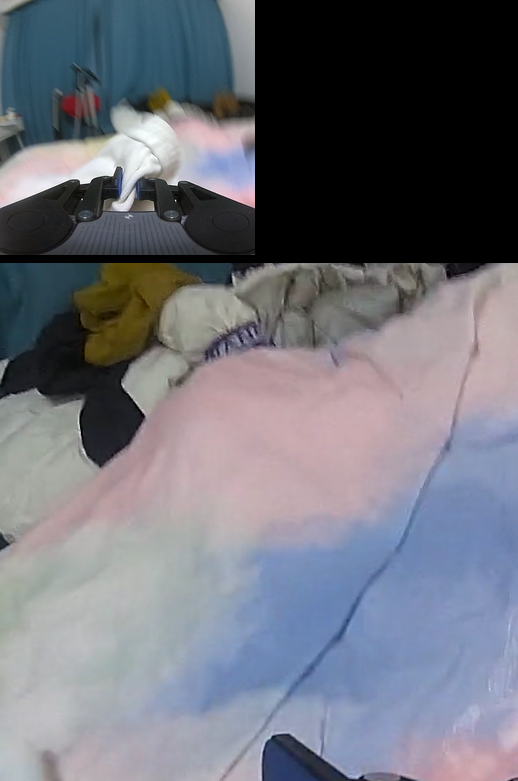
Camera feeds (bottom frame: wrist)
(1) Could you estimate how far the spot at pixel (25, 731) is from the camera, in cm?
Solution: Its depth is about 39.4 cm.
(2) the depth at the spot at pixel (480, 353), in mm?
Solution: 531 mm from the camera.
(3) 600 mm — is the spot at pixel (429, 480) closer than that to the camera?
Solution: yes
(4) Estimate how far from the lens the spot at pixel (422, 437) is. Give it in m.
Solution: That's 0.475 m.
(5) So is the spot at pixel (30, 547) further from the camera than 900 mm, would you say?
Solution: no
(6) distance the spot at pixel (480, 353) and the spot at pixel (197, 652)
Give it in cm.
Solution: Somewhere around 34.2 cm.
